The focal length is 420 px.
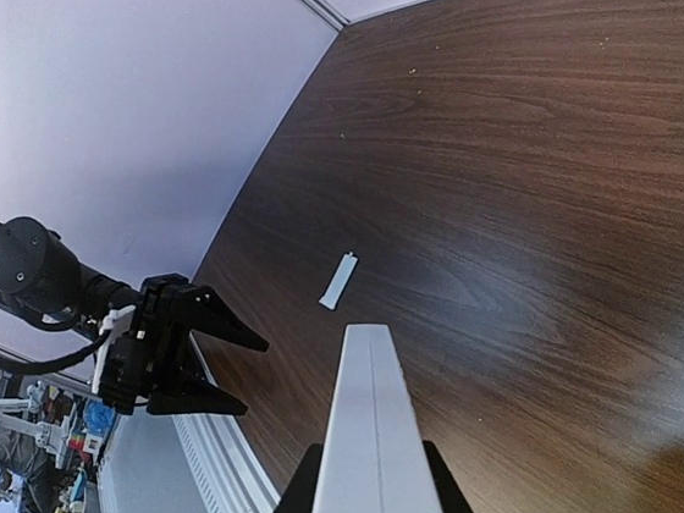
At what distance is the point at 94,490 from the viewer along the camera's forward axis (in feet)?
4.775

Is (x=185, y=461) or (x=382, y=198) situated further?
(x=185, y=461)

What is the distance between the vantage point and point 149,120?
2.408ft

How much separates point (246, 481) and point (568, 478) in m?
0.360

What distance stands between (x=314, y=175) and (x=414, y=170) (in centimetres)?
20.8

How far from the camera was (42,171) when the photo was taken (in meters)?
0.647

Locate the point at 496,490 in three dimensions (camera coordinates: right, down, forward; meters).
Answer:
(0.103, 0.161, 0.238)

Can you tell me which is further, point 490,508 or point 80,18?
point 80,18

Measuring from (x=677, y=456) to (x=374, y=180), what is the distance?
1.361 feet

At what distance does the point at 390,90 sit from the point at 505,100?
0.214 meters

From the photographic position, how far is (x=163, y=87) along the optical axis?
28.66 inches

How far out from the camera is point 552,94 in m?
0.335

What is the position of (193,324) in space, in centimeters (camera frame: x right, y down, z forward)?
(-10.7, 4.9, 28.4)

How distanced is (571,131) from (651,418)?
0.240 metres

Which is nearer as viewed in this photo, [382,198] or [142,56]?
[382,198]

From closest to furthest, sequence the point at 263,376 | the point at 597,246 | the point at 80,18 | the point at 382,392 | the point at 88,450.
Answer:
the point at 382,392 → the point at 597,246 → the point at 263,376 → the point at 80,18 → the point at 88,450

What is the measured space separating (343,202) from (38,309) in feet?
1.206

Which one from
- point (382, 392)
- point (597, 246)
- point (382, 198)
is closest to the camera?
point (382, 392)

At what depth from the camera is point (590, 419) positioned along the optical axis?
0.701ft

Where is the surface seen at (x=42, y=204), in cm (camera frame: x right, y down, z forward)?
(-58.9, -9.4, 66.1)

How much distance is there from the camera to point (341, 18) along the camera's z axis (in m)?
0.852

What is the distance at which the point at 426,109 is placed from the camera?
0.471 metres

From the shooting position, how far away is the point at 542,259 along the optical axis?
0.287 metres
